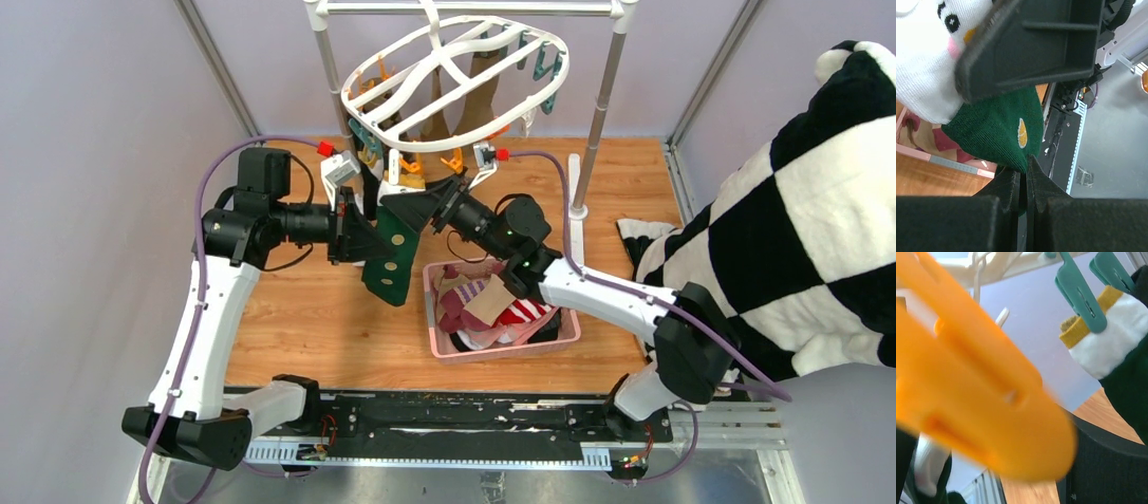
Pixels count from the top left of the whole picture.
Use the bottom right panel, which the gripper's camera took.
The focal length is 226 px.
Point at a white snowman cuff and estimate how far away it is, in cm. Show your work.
Location: (1113, 336)
Edges: (1083, 368), (1144, 305)
Size in the image = √((1144 − 1083)² + (368 − 305)²) = 88 px
Real size ≈ 7.4 cm
Distance = focal length × real size ÷ size in the image = 226 × 7.4 ÷ 88 = 19.0 cm
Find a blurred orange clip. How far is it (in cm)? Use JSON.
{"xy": [943, 383], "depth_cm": 6.4}
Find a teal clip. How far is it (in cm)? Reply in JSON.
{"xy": [1079, 294], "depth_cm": 17.9}
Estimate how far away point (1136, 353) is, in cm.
19.1
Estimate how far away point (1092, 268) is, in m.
0.225
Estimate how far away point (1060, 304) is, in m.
0.634
